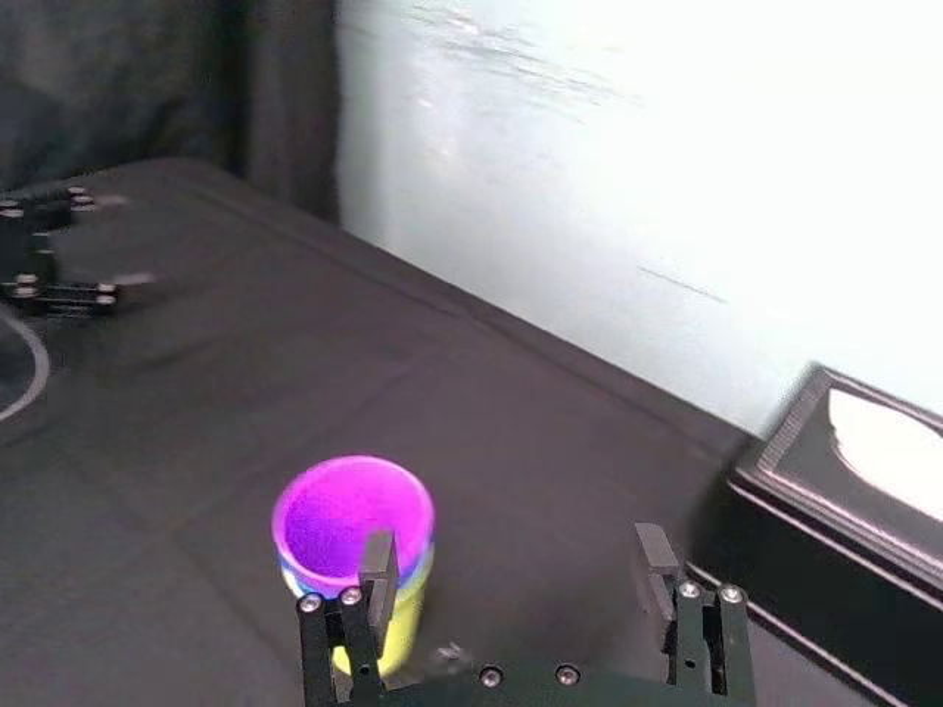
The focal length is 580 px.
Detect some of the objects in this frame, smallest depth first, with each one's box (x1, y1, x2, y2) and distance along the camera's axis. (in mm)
black tissue box: [690, 368, 943, 706], 268 mm
purple and yellow cup: [271, 455, 435, 675], 272 mm

